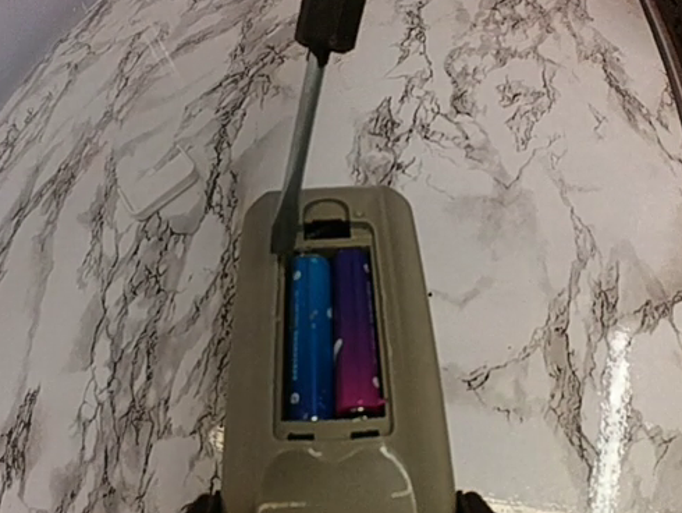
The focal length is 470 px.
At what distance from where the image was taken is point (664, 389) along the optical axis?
0.18m

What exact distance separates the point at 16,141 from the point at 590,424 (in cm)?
55.4

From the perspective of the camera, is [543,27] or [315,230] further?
[543,27]

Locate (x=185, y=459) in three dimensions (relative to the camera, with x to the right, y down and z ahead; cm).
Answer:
(-7.9, 10.2, 21.4)

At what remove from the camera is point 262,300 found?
0.357 ft

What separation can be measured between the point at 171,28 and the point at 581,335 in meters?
0.48

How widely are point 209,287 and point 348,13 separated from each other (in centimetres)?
20.5

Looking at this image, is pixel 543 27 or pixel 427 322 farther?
pixel 543 27

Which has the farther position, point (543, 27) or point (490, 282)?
point (543, 27)

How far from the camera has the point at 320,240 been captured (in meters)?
0.12

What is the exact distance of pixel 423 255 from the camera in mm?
249

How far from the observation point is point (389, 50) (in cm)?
35.0

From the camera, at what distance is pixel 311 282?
112 millimetres

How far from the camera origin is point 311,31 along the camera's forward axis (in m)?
0.09

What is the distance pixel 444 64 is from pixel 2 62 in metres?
0.56

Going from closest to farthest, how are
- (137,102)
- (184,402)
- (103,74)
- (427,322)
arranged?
1. (427,322)
2. (184,402)
3. (137,102)
4. (103,74)

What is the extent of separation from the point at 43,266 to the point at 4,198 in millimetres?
128

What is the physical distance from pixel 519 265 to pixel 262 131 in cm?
19.8

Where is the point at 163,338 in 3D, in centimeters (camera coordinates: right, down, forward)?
(-10.2, 4.6, 25.4)

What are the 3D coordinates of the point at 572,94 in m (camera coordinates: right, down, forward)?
(0.163, -0.115, 0.293)

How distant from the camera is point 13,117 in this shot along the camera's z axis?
445 millimetres

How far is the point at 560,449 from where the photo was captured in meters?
0.18

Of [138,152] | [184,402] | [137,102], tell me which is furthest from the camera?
[137,102]
